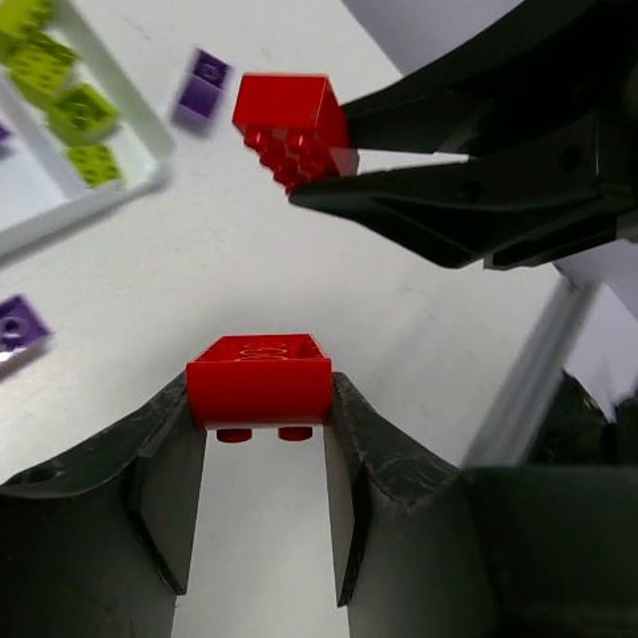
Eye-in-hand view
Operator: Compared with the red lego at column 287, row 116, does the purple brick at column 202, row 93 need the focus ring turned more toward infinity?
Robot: yes
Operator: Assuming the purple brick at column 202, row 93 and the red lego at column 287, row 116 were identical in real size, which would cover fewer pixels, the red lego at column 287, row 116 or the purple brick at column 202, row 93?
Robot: the purple brick
